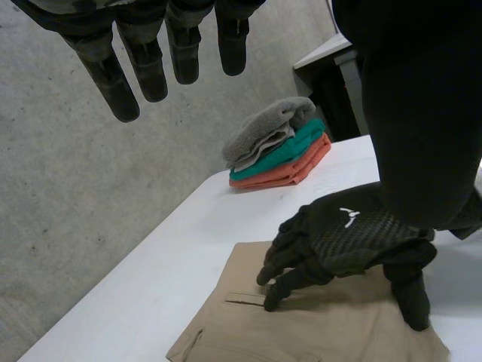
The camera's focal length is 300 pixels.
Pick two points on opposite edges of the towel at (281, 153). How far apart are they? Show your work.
True size: about 24.0 cm
Endpoints: (240, 179), (324, 127)
Apparent size = sqrt((324 - 240)^2 + (179 - 127)^2) = 99 px
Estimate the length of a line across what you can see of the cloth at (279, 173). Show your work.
True size: about 22.4 cm
Endpoints: (248, 189), (329, 149)
Apparent size = sqrt((329 - 248)^2 + (189 - 149)^2) = 90 px
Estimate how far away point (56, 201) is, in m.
0.646
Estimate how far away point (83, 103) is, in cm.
72.4
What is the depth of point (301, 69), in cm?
177.7
